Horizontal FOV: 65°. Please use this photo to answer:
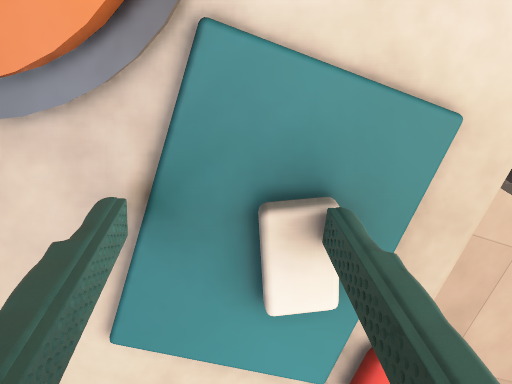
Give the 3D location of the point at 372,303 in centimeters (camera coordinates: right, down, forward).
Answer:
(3.3, 3.2, 11.6)

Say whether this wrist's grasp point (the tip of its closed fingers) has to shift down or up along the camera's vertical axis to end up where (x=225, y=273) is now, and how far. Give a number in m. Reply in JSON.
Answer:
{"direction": "down", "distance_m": 0.027}

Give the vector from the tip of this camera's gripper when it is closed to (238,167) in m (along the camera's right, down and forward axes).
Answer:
(0.004, -0.023, 0.006)

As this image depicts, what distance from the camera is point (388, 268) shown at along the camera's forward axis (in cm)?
12.4

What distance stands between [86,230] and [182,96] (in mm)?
64

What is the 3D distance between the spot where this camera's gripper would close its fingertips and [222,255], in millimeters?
27

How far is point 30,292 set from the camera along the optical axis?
3.89 inches

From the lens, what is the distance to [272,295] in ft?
0.60

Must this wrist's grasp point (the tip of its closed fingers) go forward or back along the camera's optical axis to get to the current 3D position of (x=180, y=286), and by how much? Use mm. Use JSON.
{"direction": "forward", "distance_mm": 25}

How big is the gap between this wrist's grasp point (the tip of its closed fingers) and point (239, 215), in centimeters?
1.5

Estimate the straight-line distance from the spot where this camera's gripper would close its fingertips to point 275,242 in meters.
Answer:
0.02

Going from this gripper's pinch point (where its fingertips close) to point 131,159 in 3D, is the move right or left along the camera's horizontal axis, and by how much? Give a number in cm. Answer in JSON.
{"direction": "left", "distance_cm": 4.3}

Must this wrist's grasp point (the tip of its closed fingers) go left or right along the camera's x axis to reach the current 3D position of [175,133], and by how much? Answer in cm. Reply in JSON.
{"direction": "left", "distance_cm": 2.1}

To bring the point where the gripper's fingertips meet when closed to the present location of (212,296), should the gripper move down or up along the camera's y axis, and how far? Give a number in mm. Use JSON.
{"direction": "down", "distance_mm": 39}

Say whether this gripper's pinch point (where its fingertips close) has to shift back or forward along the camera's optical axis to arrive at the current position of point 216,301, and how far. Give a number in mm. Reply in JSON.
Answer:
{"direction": "forward", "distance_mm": 30}

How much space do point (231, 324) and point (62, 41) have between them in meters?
0.14

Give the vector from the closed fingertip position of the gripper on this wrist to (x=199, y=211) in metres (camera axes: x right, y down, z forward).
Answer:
(-0.014, -0.003, 0.011)

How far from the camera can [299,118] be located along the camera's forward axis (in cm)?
16.8

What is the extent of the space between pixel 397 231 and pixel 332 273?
39 mm

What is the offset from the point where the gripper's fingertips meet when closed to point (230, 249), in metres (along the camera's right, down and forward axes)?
(0.000, 0.015, 0.020)
